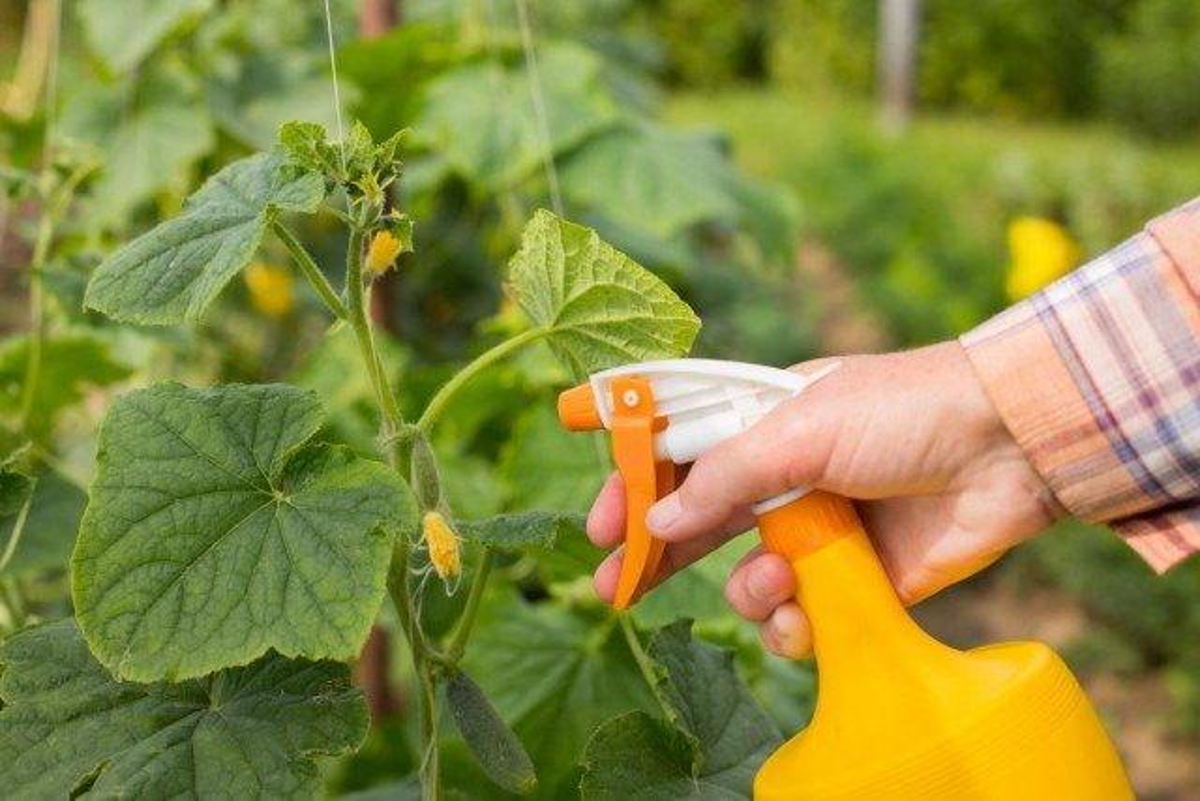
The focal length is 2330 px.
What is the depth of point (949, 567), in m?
0.949
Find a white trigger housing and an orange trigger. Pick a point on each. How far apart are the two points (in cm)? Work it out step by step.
White trigger housing: at (704, 400), depth ~ 86.5 cm
Orange trigger: at (638, 483), depth ~ 87.4 cm
Gap across the image ~ 3.9 cm
Depth gap = 87.4 - 86.5 = 0.9 cm
Distance = sqrt(gap across the image**2 + depth gap**2) = sqrt(3.9**2 + 0.9**2) = 4.0 cm
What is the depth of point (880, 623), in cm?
86.2
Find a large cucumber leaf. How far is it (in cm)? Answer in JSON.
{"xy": [229, 535], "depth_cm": 85.3}
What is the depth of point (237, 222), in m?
0.884
